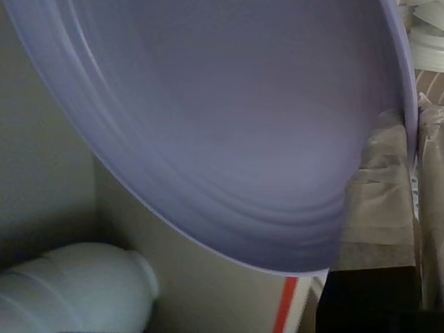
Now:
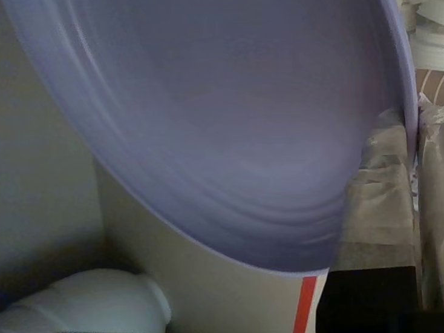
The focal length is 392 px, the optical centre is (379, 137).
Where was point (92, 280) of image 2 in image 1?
[84, 253]
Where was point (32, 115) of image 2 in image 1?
[34, 89]
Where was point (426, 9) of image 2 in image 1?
[422, 11]
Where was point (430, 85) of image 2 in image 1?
[422, 85]
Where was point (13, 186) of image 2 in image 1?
[11, 157]
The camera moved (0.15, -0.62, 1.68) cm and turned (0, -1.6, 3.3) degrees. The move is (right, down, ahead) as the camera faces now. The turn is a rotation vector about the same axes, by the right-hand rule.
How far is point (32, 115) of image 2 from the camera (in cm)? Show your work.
In image 1: (34, 89)
Lens distortion: too large to triangulate
Depth by eye ≈ 31.9 cm
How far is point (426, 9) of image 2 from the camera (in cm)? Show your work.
In image 1: (422, 11)
Lens distortion: small
With the camera's turn undone = (422, 11) rotated by (0, 1.6, -3.3) degrees = (426, 8)
Shift in y = 8 - 9 = -1 px, too small to triangulate
Depth by eye ≈ 36.1 cm
